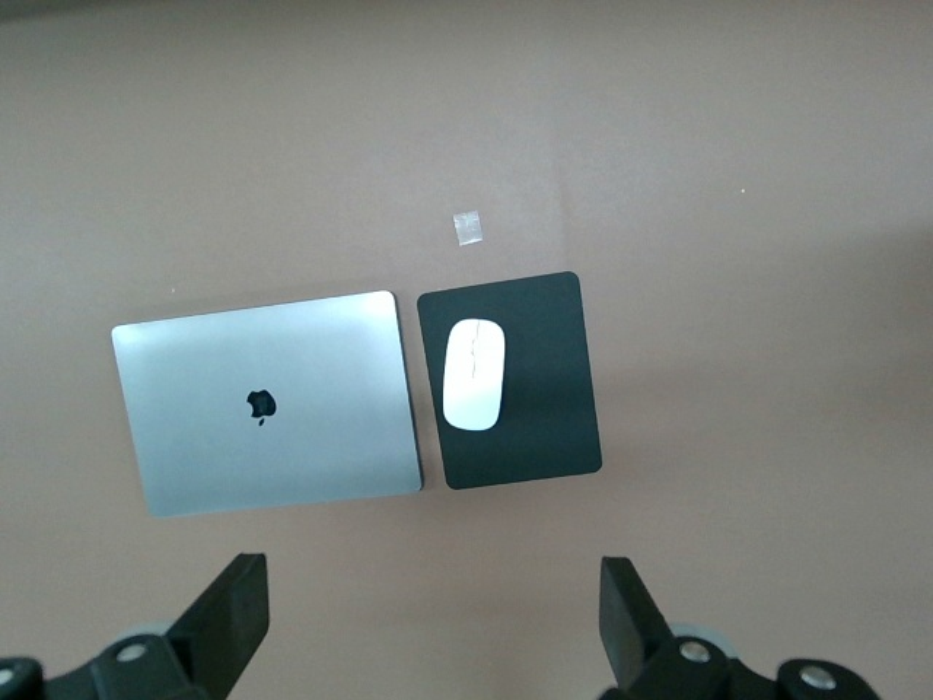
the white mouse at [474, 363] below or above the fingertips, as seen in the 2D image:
above
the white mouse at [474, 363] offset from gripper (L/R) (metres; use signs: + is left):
-0.013
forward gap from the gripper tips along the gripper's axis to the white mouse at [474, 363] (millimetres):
397
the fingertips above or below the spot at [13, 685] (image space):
above
